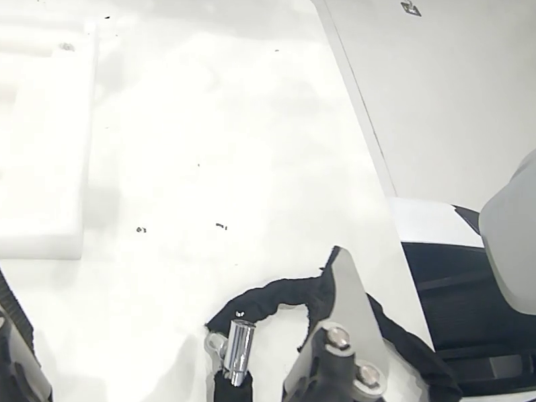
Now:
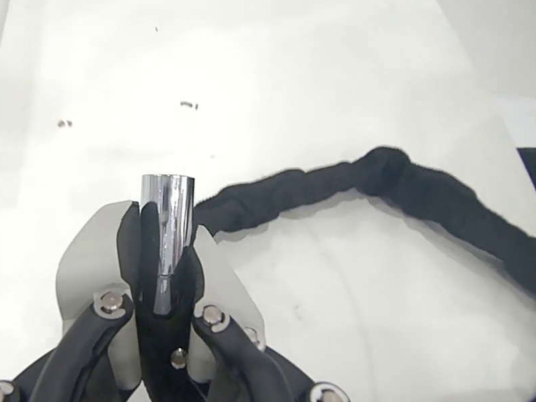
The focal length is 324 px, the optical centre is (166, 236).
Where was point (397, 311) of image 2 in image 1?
hidden
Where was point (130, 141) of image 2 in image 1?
[185, 248]
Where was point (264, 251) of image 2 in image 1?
[267, 330]
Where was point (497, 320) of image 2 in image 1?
[391, 379]
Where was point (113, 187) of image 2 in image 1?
[179, 282]
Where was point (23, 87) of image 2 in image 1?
[110, 197]
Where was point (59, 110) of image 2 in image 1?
[136, 218]
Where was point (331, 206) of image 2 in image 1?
[304, 304]
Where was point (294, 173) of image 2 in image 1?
[285, 282]
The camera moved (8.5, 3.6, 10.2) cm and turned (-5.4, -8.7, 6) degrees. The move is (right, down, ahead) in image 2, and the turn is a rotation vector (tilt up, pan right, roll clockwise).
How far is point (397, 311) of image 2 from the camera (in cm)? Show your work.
Same point in image 1: hidden, so can't triangulate
Depth by eye: about 15.1 cm
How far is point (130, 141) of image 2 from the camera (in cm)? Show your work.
Same point in image 1: (185, 248)
Lens distortion: small
Corrected for the turn = (185, 248) rotated by (5.4, 8.7, -6) degrees = (235, 213)
Shift in x = 235 - 130 = 105 px
Pixels from centre = 235 - 166 = 69 px
Depth = (focal length * move right - pixels from centre * move ahead) / shift = (324 * 8.5 - 69 * 10.2) / 105 = (2754 - 703.8) / 105 = 2050.2 / 105 = 19.5 cm
